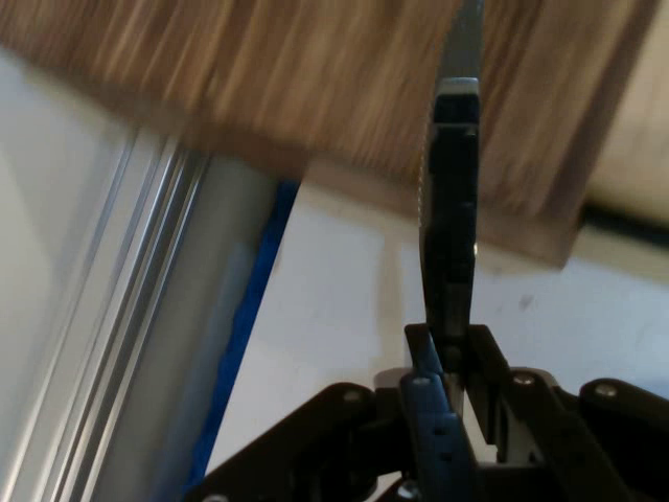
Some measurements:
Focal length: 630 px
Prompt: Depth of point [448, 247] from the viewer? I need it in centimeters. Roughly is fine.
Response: Around 16 cm.

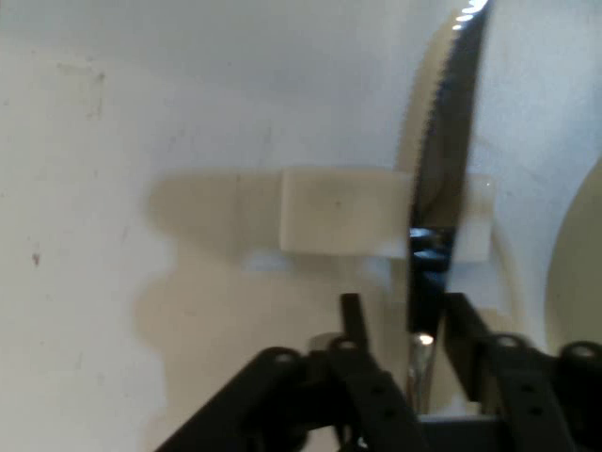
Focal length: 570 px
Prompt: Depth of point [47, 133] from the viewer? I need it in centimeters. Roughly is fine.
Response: Around 23 cm.

